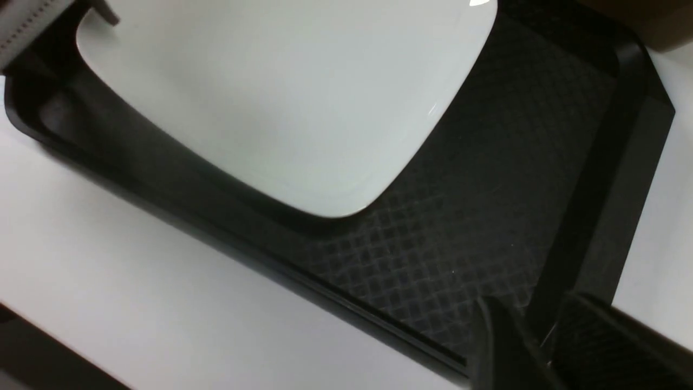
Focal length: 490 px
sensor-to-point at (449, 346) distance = 31 centimeters
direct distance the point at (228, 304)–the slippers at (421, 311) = no slippers visible
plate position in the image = (281, 98)
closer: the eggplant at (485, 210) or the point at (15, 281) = not in the image
